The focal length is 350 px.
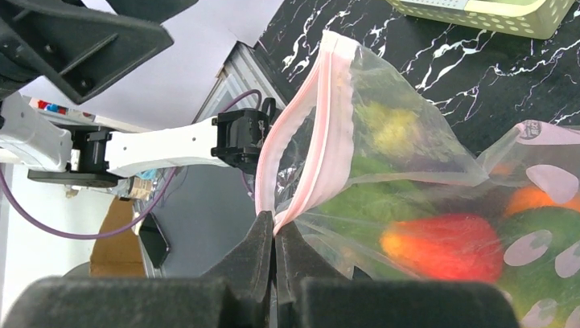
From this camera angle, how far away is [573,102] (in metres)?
0.34

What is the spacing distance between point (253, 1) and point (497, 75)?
0.50 meters

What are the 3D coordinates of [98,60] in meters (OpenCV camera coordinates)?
(-0.135, -0.073, 0.241)

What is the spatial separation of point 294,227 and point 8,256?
2.59 metres

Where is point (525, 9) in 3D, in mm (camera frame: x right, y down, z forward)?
(206, -136, 312)

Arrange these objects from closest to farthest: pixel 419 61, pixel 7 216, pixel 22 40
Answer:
pixel 22 40 < pixel 419 61 < pixel 7 216

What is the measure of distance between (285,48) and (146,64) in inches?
11.48

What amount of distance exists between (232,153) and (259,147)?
0.04 metres

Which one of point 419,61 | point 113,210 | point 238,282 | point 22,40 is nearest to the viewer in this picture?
point 238,282

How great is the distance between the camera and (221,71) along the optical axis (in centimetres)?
80.4

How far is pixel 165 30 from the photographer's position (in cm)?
23.4

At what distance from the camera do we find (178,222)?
0.81 metres

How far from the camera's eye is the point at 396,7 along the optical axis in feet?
1.57

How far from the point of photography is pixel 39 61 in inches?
8.88

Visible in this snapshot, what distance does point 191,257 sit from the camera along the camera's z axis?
2.463 ft

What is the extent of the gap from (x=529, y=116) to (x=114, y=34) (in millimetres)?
390

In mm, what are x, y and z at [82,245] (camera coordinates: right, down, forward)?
(-1391, 547, 2264)

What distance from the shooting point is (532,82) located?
0.37m

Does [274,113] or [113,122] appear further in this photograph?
[113,122]

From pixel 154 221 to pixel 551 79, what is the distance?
84.2cm

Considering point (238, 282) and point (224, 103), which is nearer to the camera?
point (238, 282)

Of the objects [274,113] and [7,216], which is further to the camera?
[7,216]

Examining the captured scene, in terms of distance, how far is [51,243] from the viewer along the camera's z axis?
2173 millimetres
